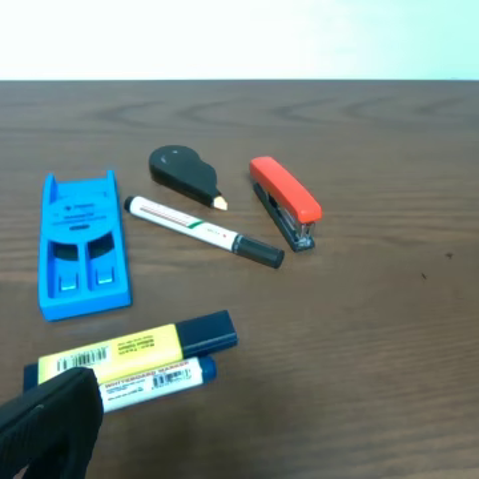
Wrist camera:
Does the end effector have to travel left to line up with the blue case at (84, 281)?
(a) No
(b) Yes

b

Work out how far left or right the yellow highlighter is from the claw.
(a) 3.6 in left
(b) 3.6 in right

a

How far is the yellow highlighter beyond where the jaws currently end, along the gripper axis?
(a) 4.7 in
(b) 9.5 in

a

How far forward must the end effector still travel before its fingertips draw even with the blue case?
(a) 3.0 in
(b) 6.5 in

b

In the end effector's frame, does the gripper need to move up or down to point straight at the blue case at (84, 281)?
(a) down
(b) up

a

